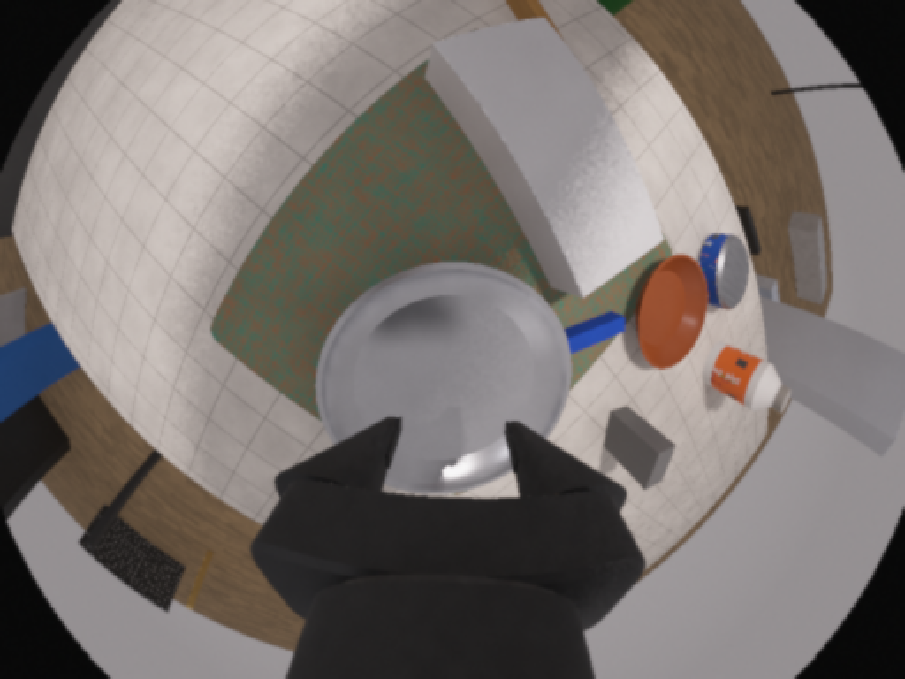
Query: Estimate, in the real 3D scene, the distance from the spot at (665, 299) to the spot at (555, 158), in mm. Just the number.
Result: 190
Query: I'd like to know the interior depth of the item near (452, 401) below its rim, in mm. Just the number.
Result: 20
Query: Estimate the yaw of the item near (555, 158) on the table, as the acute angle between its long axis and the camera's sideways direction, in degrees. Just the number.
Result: 59
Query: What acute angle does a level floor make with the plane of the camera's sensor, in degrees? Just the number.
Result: 21
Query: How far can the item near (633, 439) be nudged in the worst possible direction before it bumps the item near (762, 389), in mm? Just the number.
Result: 146
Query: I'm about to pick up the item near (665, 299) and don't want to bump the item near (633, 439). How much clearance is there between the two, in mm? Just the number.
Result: 52
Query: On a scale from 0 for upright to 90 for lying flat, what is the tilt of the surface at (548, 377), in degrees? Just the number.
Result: 50
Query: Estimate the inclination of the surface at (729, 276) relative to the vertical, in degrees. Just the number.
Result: 88
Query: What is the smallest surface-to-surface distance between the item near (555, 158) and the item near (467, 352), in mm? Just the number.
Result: 16
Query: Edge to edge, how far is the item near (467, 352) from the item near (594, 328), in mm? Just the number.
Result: 4
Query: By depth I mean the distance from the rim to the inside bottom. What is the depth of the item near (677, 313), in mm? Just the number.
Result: 20
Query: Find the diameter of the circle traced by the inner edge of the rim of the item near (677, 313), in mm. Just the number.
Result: 107
